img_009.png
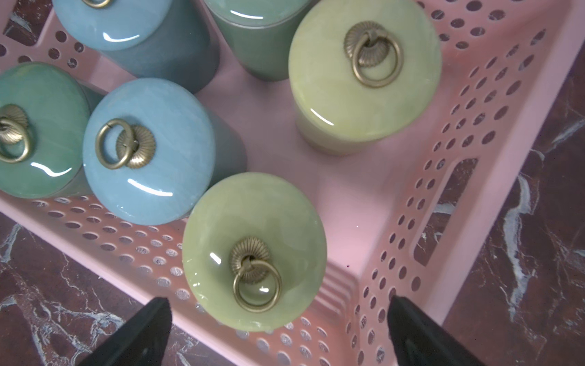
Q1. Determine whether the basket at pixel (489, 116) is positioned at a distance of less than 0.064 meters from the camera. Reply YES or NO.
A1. NO

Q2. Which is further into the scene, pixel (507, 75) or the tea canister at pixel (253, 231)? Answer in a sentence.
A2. For pixel (507, 75) versus the tea canister at pixel (253, 231), the deeper object is pixel (507, 75).

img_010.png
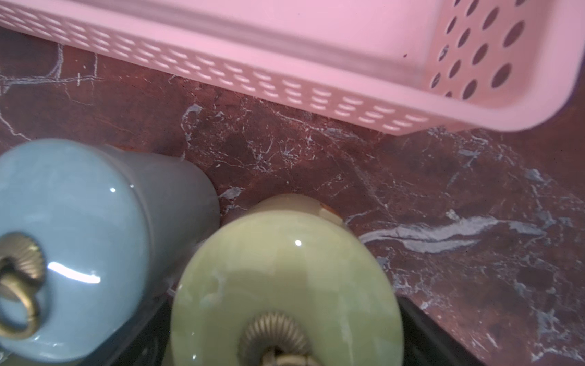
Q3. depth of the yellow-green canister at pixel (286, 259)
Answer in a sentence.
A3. The z-distance from the camera to the yellow-green canister at pixel (286, 259) is 0.071 meters.

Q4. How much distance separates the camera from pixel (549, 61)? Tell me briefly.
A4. The scene depth at pixel (549, 61) is 0.077 meters.

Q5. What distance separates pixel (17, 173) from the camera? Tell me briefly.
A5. The range from the camera to pixel (17, 173) is 0.078 meters.

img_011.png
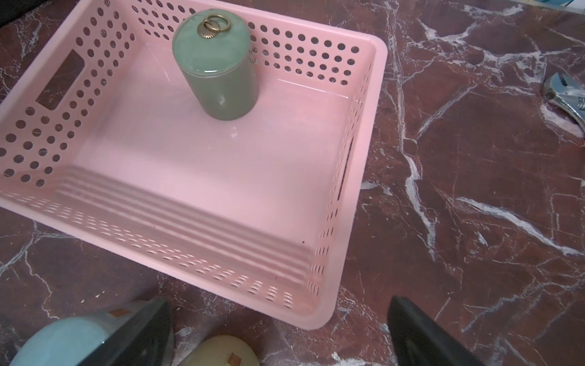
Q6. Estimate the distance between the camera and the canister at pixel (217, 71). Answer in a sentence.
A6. The camera sees the canister at pixel (217, 71) at a depth of 0.218 meters.

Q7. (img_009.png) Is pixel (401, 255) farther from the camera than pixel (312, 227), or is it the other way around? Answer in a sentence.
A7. Out of pixel (401, 255) and pixel (312, 227), the one further from the camera is pixel (401, 255).

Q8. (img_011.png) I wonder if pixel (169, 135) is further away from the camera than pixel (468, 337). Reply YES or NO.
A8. YES

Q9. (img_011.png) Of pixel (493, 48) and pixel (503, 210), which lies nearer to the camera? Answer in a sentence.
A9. Between pixel (493, 48) and pixel (503, 210), the one more in the foreground is pixel (503, 210).

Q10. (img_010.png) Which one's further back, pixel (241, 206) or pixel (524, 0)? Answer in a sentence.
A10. Of pixel (241, 206) and pixel (524, 0), the camera is farther from pixel (241, 206).

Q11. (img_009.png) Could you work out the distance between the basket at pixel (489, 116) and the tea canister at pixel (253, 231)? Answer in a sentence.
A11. The distance from the basket at pixel (489, 116) to the tea canister at pixel (253, 231) is 0.155 meters.

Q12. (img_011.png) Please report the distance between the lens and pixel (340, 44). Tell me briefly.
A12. Pixel (340, 44) has a depth from the camera of 0.254 meters.

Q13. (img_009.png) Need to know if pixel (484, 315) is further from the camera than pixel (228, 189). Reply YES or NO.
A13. YES

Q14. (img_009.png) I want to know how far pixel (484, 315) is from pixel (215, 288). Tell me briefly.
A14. Pixel (484, 315) and pixel (215, 288) are 0.227 meters apart.

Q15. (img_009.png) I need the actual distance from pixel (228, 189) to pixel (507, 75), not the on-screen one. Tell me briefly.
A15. Going straight from pixel (228, 189) to pixel (507, 75) covers 0.180 meters.

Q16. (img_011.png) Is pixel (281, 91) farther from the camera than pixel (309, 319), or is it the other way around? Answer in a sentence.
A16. Between pixel (281, 91) and pixel (309, 319), the object deeper in the scene is pixel (281, 91).

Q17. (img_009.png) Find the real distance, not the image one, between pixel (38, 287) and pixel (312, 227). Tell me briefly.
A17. The distance separating pixel (38, 287) and pixel (312, 227) is roughly 0.298 meters.

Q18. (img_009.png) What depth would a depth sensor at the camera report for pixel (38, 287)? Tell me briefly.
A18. Pixel (38, 287) lies at roughly 0.222 meters from the camera.

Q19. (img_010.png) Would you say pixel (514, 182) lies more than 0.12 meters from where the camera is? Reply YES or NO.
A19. YES

